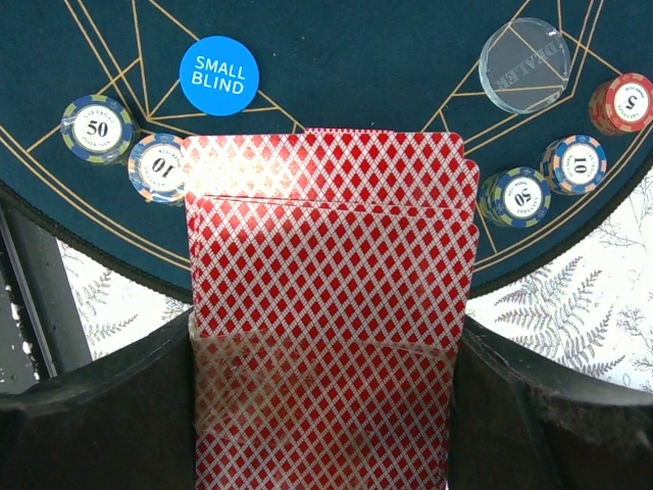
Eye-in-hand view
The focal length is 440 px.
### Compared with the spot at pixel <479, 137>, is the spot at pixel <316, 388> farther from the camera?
no

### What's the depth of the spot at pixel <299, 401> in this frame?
about 0.106 m

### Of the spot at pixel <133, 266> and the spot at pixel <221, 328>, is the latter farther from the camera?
no

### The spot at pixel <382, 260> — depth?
about 0.101 m

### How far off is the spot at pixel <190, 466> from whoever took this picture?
about 0.105 m

